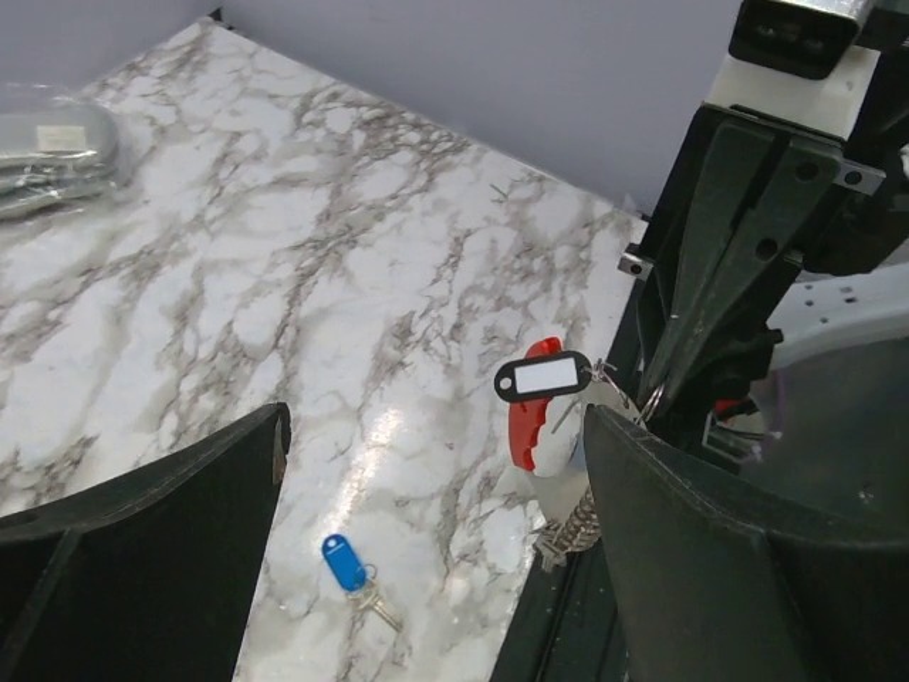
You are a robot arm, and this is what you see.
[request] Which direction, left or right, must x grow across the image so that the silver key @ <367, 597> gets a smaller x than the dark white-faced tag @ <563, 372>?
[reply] right
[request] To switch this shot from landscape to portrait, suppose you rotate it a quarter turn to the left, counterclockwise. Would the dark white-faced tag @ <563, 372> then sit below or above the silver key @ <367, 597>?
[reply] above
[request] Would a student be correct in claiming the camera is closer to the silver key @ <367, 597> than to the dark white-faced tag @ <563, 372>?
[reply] no
